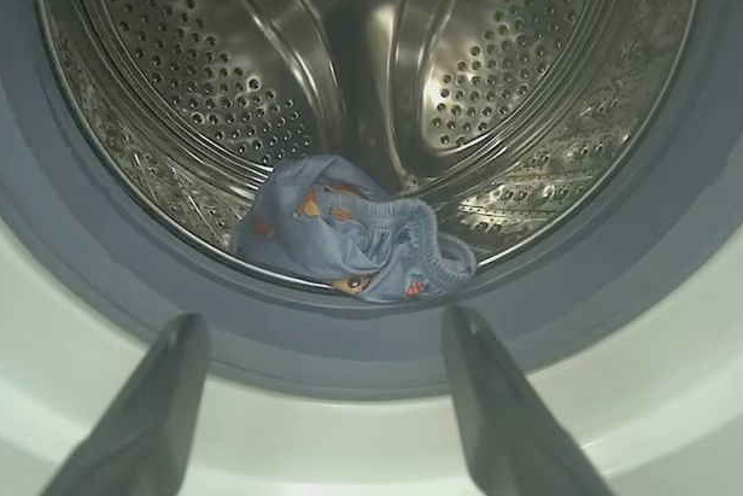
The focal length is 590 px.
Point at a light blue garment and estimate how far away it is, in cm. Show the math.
Pixel: (327, 232)
Opposite edges: (341, 290), (376, 184)
Apparent span = √((376 - 341)² + (290 - 184)²) = 112 px
Physical span ≈ 6.5 cm
Depth = focal length × physical span / apparent span = 590 × 6.5 / 112 = 34.2 cm
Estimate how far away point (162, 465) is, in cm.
8.0
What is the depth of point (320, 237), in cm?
34.0
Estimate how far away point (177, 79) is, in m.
0.585
